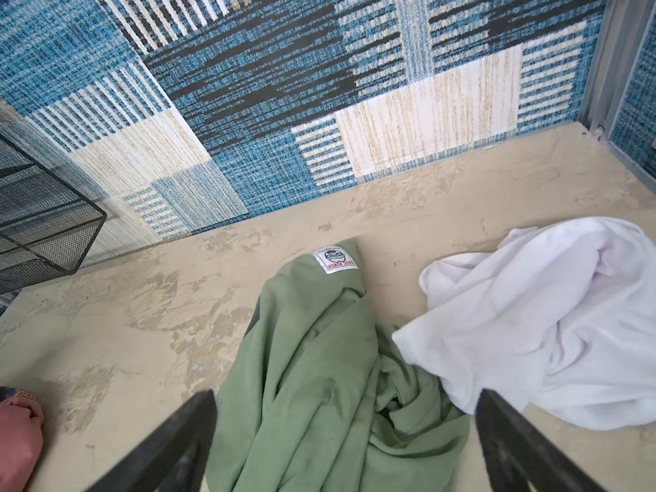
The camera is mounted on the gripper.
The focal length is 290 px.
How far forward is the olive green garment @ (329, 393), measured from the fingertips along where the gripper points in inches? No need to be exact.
4 inches

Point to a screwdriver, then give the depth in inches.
not visible

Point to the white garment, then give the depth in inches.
(562, 321), 8 inches

